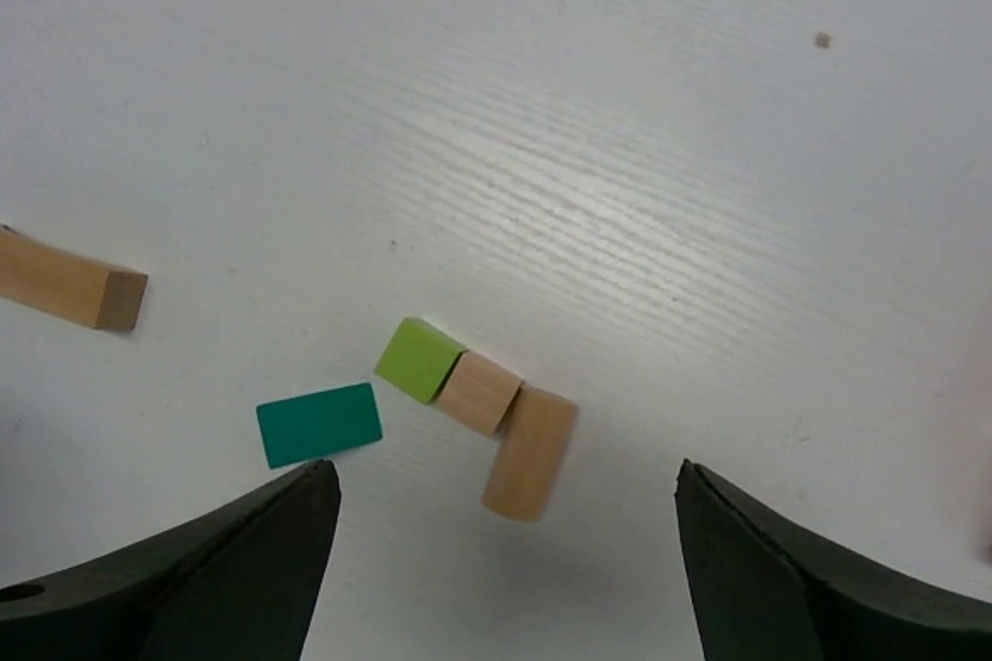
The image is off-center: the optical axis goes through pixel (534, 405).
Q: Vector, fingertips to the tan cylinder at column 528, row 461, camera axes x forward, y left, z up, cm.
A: 11.0, -0.4, -0.6
